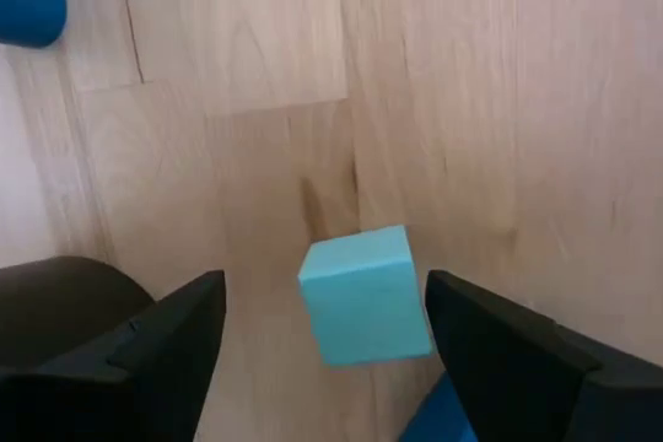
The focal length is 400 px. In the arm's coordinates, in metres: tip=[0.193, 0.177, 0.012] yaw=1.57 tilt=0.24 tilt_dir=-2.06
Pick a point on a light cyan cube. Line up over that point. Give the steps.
Light cyan cube: at (362, 295)
Where the gripper would land: (327, 285)
Offset right in the image ~ 0.010 m
Offset up in the image ~ 0.001 m
Image right, in the arm's axes = (cos(yaw), sin(yaw)) = (cos(1.57), sin(1.57)) = (0.001, 1.000)
Image up, in the arm's axes = (-sin(yaw), cos(yaw)) = (-1.000, 0.001)
Move = offset right * image right + offset up * image up = 0.010 * (0.001, 1.000) + 0.001 * (-1.000, 0.001) = (-0.001, 0.010) m
Target = tip + move = (0.193, 0.177) + (-0.001, 0.010) = (0.192, 0.187) m
Length of the move = sqrt((-0.001)**2 + 0.010**2) = 0.010 m
Lined up already (within 0.02 m)? 0.010 < 0.02, so yes
